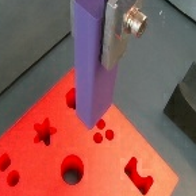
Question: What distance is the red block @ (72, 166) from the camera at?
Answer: 14.2 inches

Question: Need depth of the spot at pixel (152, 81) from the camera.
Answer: 18.7 inches

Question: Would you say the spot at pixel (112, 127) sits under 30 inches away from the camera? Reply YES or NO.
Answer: YES

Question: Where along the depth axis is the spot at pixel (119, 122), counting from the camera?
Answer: 14.5 inches

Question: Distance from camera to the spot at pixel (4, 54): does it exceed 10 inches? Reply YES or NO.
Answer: YES

